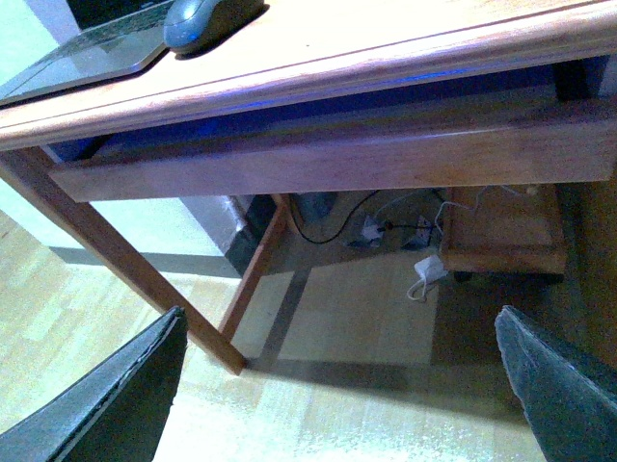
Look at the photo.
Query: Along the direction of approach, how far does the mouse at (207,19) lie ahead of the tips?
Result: Roughly 271 millimetres ahead of the tips.
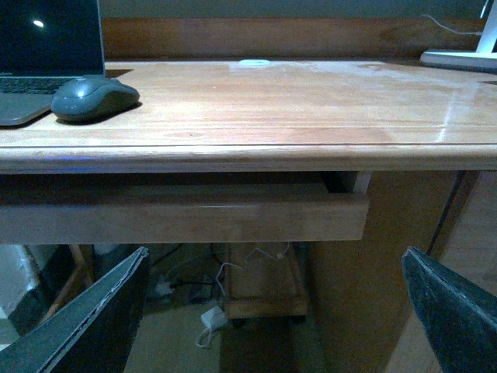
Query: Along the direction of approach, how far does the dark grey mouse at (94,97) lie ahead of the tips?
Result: Roughly 240 millimetres ahead of the tips.
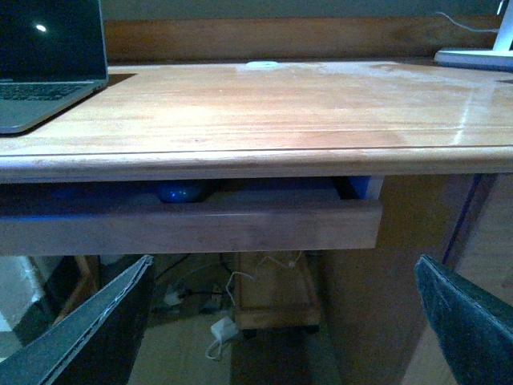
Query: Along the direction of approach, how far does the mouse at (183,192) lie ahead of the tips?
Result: Roughly 186 millimetres ahead of the tips.
